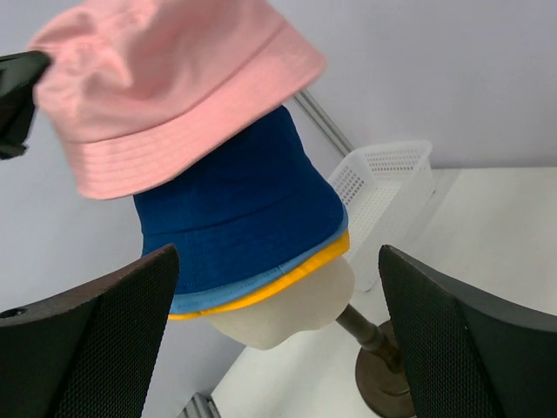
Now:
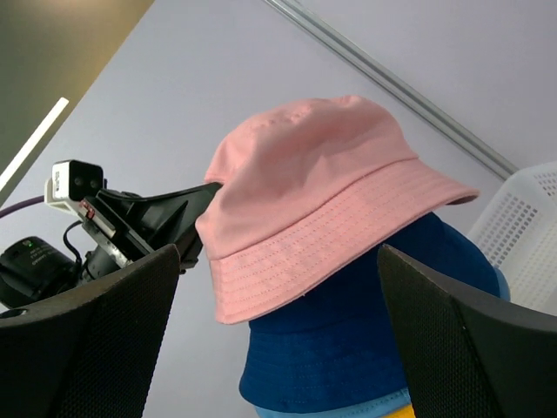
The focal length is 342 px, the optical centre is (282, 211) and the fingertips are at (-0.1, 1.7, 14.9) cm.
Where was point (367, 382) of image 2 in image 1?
[254, 262]
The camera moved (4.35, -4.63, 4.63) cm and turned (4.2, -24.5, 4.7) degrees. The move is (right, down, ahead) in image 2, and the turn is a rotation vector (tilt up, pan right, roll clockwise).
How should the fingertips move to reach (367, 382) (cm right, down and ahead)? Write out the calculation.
Same point in image 1: (254, 262)
Lens distortion: small
With the camera's turn undone = (254, 262) rotated by (-4.2, 24.5, -4.7) degrees = (412, 288)
Shift in y = 288 - 382 = -94 px
Pixels from centre = 288 - 211 = 77 px
Depth = (focal length × move down - pixels from centre × move ahead) / shift = (342 × (-4.63) - 77 × 4.63) / (-94) = (-1583.46 - 356.51) / (-94) = -1939.97 / (-94) = 20.6 cm
Right of the camera ≈ 5.2 cm
Down from the camera ≈ 10.5 cm
From the fingertips = (right, down, depth) - fingertips = (5.2, 10.5, 20.6) - (-0.1, 1.7, 14.9) = (5.3, 8.8, 5.7) cm
Between the fingers? no
